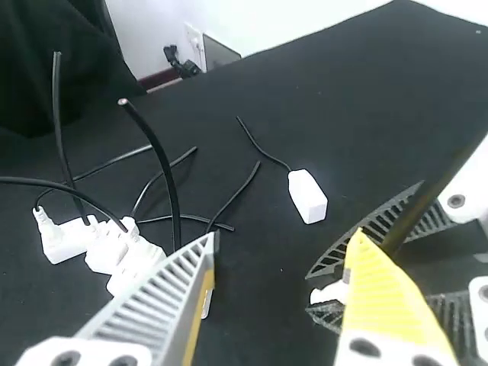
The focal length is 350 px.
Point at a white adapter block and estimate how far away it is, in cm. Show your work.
Location: (309, 198)
Endpoints: (294, 171), (321, 220)
Span in pixels = √((321 − 294)² + (220 − 171)²) = 56 px
Physical span ≈ 5.2 cm
Depth = focal length × physical span / span in pixels = 350 × 5.2 / 56 = 32.5 cm
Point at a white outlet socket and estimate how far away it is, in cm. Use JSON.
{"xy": [194, 34], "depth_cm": 168.4}
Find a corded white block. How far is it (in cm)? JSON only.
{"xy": [65, 240], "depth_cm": 31.0}
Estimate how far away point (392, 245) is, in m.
0.130
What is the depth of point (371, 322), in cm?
8.3
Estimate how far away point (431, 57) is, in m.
0.450
